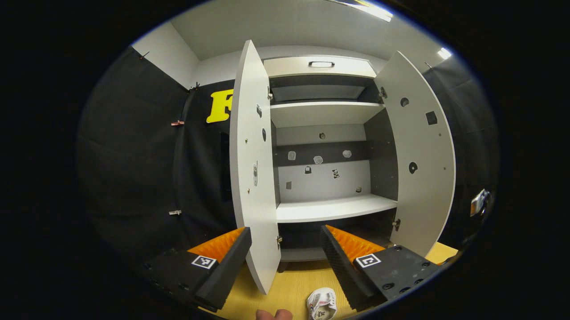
Operator: distance camera the surface at <234, 144>
[A] 8.5 in
[B] 5.3 in
[C] 13.6 in
Robot: [A]
Operator: What depth would a depth sensor at the camera report for the surface at <331, 181>?
[A] 170.4 in
[B] 92.5 in
[C] 50.3 in
[D] 27.3 in
Robot: [D]
Operator: Estimate how far the surface at <309, 159> lies from the surface at <358, 107> in the physical scene.
[A] 14.6 in
[B] 3.5 in
[C] 1.7 in
[D] 7.2 in
Robot: [A]
Operator: i need the depth for the surface at <311, 94>
[A] 15.4 in
[B] 26.5 in
Robot: [B]
Operator: Does the surface at <321, 153> fall at a range of less than 67 in from the camera?
[A] Yes
[B] No
Robot: [A]
Operator: Which one's nearer, the surface at <309, 159> or the surface at <213, 130>?
[A] the surface at <213, 130>
[B] the surface at <309, 159>
Robot: [B]
Operator: depth of the surface at <358, 107>
[A] 19.2 in
[B] 9.4 in
Robot: [A]
